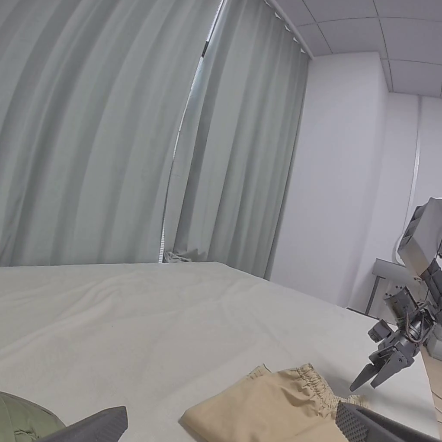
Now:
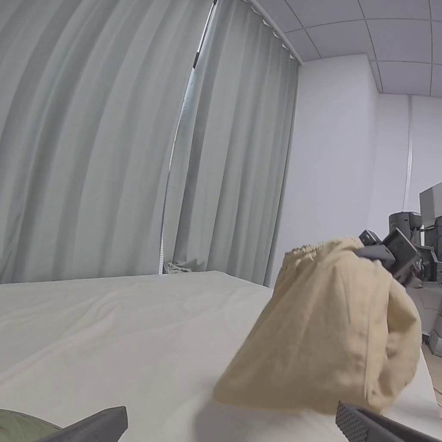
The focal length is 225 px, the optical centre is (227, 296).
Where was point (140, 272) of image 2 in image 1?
[140, 260]
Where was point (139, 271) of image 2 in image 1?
[138, 259]
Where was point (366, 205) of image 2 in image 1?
[370, 204]
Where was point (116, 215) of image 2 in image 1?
[118, 202]
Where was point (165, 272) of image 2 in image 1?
[165, 261]
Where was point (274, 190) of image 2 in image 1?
[279, 185]
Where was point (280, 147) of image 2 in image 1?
[286, 142]
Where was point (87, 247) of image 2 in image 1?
[87, 232]
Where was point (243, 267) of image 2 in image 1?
[244, 258]
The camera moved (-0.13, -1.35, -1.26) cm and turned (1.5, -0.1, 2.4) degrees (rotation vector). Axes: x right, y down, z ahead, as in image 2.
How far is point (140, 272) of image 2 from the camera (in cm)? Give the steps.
In image 1: (140, 260)
Lens distortion: small
Without the rotation = (140, 260) rotated by (-1.5, 0.1, -2.4) degrees = (139, 270)
Disparity in y = 270 - 272 = -2 px, too small to triangulate
Depth by eye ~ 133.4 cm
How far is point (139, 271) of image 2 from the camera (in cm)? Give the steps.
In image 1: (138, 259)
Lens distortion: small
Without the rotation = (138, 259) rotated by (-1.5, 0.1, -2.4) degrees = (137, 269)
Disparity in x = 137 - 139 = -2 px, too small to triangulate
Depth by eye ~ 132.3 cm
